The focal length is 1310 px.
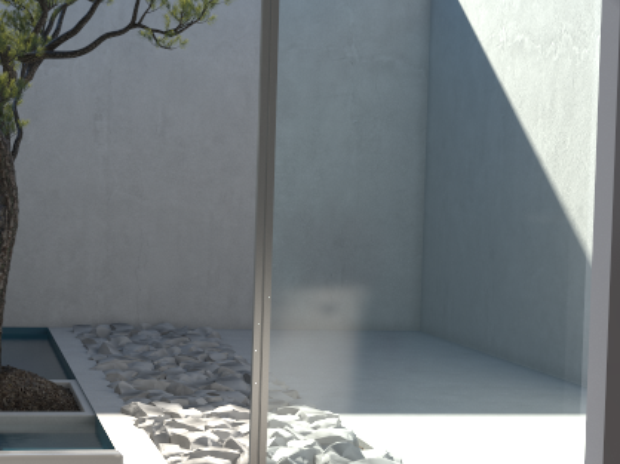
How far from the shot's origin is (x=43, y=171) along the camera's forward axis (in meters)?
8.95

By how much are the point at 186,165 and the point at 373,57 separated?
19.3 feet

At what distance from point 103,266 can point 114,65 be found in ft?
4.60

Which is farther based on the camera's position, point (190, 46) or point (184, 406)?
point (190, 46)

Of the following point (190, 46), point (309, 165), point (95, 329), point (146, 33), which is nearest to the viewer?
point (309, 165)

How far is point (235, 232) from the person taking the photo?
9.33 meters

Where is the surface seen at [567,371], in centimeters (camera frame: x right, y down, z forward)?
(67, 37, 359)

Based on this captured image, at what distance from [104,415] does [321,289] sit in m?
2.62

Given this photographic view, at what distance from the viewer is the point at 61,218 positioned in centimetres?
900

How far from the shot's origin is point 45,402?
19.5 ft

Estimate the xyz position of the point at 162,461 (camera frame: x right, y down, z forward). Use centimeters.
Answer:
(-55, 86, 488)

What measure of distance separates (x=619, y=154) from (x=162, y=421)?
2704mm

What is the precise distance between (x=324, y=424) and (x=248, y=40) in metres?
6.17

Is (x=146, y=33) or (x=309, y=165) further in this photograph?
(x=146, y=33)

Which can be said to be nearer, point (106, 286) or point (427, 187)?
point (427, 187)

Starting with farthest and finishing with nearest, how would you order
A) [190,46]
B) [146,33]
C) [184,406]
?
[190,46] > [184,406] > [146,33]

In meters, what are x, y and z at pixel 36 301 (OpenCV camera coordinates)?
(-1.90, 0.49, 8.98)

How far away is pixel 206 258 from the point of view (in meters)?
9.28

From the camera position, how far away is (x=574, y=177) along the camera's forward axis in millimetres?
3571

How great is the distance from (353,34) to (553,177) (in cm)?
65

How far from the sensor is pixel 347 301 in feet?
11.2

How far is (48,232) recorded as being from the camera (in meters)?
8.98

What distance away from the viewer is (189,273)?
30.4ft
